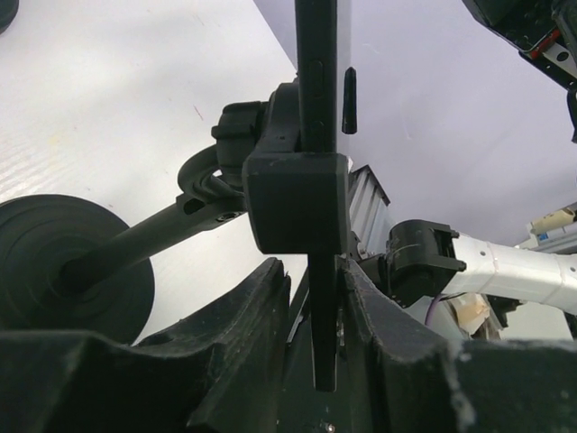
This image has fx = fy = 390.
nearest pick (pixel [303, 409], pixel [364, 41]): pixel [303, 409]
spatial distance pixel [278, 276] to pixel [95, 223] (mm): 193
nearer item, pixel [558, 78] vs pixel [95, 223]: pixel [558, 78]
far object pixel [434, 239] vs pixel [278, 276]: pixel [434, 239]
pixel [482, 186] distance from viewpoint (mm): 704
